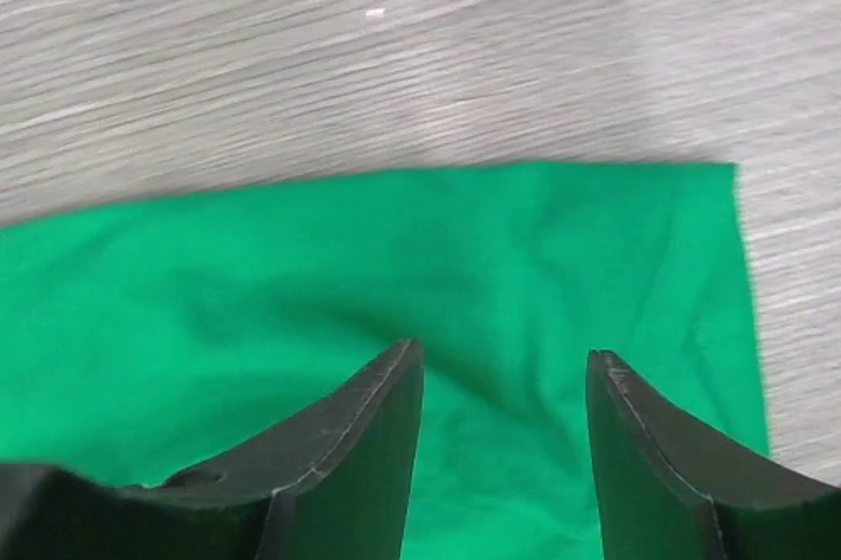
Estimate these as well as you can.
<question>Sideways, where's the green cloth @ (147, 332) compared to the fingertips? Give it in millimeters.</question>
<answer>left 128 mm</answer>
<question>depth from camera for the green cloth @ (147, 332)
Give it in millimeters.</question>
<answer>around 233 mm</answer>
